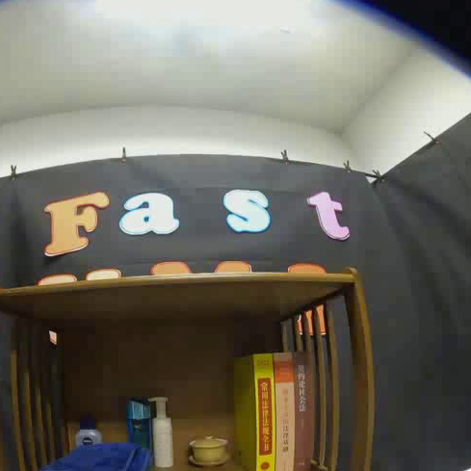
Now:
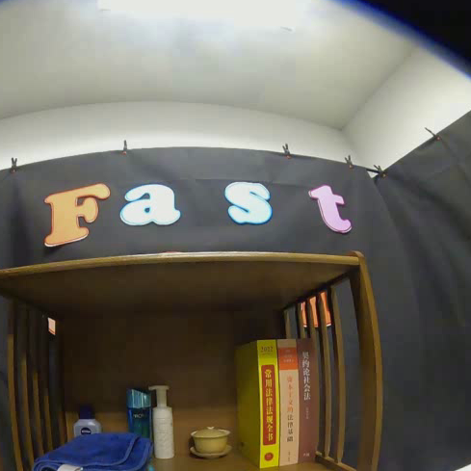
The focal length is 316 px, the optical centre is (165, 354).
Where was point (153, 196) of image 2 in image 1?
[152, 205]
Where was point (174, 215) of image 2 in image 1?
[173, 224]
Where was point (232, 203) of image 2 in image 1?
[231, 211]
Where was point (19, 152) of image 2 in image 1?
[19, 159]
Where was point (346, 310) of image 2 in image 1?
[340, 323]
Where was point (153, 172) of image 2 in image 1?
[152, 180]
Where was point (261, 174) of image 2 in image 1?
[259, 182]
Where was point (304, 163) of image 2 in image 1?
[303, 169]
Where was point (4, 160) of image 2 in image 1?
[3, 167]
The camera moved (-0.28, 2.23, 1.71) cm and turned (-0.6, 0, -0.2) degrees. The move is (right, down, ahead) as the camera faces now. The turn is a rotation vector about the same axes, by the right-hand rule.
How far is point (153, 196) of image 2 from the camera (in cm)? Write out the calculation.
Match in image 1: (152, 205)
Lens distortion: too large to triangulate
Depth by eye ≈ 110.4 cm
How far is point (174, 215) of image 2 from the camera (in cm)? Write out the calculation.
Match in image 1: (173, 224)
Lens distortion: too large to triangulate
Depth by eye ≈ 109.4 cm
